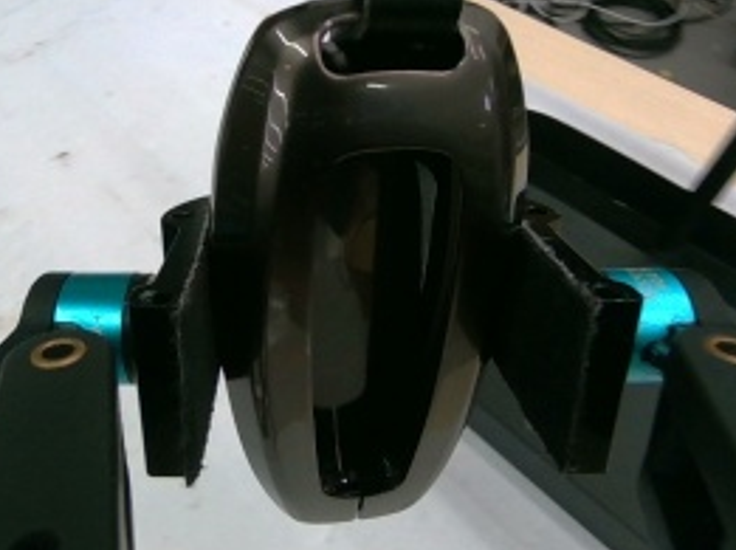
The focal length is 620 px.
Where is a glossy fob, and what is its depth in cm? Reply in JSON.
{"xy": [370, 150], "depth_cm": 7.9}
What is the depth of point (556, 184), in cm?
33.6
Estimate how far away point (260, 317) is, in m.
0.085
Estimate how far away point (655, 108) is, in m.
0.394
